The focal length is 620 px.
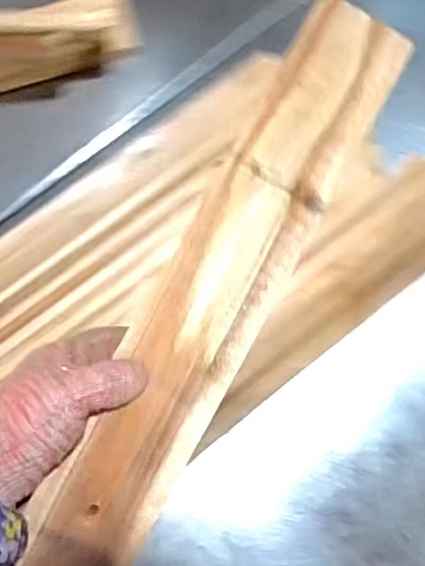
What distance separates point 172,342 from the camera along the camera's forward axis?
0.423 meters

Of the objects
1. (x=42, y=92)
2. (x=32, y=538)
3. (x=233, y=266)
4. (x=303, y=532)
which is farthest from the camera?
(x=42, y=92)

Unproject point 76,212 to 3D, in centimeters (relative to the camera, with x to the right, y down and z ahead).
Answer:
(-13.0, -6.7, 59.9)

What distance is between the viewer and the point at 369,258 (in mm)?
571

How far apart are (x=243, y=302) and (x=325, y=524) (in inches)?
10.28

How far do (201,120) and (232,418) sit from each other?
29.0cm

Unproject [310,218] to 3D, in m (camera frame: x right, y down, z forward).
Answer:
(0.070, -0.045, 0.449)

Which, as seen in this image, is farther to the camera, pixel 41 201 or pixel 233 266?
pixel 41 201

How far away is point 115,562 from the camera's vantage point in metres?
0.393

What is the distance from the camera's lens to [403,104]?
714mm

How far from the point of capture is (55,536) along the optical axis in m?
0.388

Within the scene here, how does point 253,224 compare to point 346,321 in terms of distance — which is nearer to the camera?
point 253,224

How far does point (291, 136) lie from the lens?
1.494 ft

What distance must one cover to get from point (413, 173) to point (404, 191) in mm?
18

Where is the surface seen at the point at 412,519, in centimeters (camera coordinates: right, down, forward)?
(18.3, 21.8, 56.2)

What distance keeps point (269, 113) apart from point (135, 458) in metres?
0.259

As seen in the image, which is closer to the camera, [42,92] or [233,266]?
[233,266]

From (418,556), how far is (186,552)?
210mm

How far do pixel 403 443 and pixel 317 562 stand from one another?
0.137 metres

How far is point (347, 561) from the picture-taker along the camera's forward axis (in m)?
0.553

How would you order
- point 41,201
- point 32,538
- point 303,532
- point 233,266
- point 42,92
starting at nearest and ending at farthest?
point 32,538
point 233,266
point 303,532
point 41,201
point 42,92

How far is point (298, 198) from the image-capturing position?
44.9 cm

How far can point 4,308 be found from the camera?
547 millimetres
